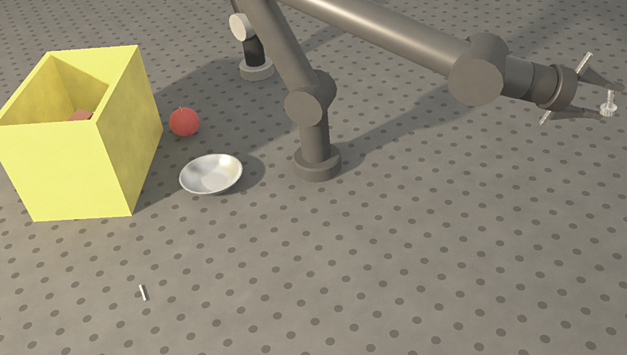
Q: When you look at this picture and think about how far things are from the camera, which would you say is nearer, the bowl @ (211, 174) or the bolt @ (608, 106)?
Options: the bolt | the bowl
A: the bolt
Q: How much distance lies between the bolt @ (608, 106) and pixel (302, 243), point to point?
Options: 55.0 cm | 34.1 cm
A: 55.0 cm
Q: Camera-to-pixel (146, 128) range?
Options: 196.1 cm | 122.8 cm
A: 122.8 cm
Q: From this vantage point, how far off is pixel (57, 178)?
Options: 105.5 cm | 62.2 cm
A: 105.5 cm
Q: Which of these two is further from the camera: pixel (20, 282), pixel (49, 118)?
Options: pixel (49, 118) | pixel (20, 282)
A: pixel (49, 118)
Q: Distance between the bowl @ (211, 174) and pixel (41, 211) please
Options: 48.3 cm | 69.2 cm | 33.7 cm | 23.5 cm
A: 33.7 cm
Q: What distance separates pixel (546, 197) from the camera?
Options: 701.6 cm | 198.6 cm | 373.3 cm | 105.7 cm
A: 105.7 cm
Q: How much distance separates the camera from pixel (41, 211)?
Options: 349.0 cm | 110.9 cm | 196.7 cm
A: 110.9 cm
